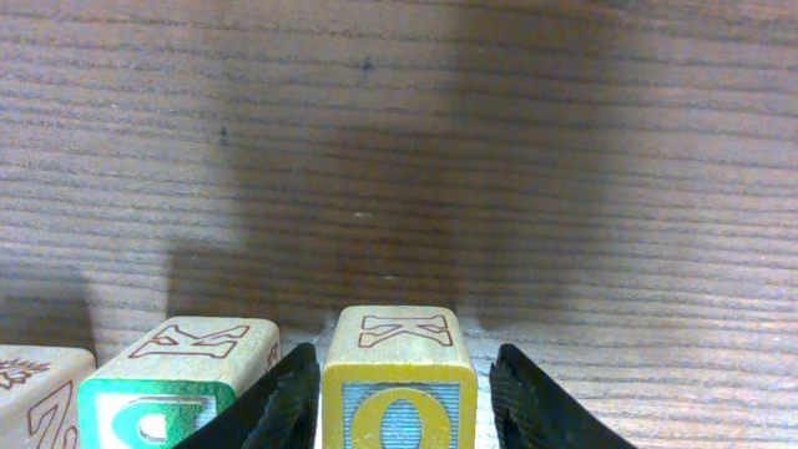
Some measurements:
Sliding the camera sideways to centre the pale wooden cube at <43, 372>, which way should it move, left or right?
left

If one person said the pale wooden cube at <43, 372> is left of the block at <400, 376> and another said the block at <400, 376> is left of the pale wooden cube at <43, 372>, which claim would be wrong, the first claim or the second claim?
the second claim

